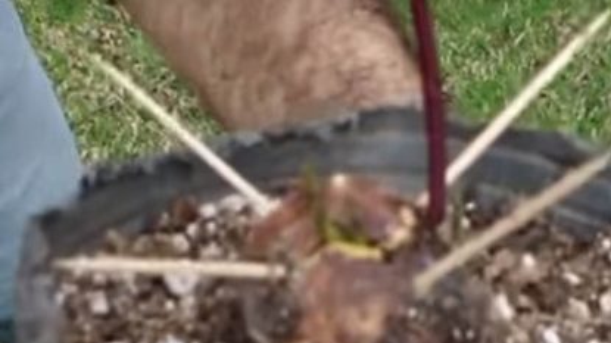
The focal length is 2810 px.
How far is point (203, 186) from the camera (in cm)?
64.7
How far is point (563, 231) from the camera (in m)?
0.654
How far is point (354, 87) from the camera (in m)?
0.764
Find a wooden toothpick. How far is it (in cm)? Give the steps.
Location: (174, 268)
Endpoints: (53, 262), (286, 271)
Size in the image = √((286 - 53)² + (271 - 262)²) = 233 px
Physical size ≈ 4.8 cm
Depth = focal length × physical size / size in the image = 2810 × 4.8 / 233 = 57.9 cm
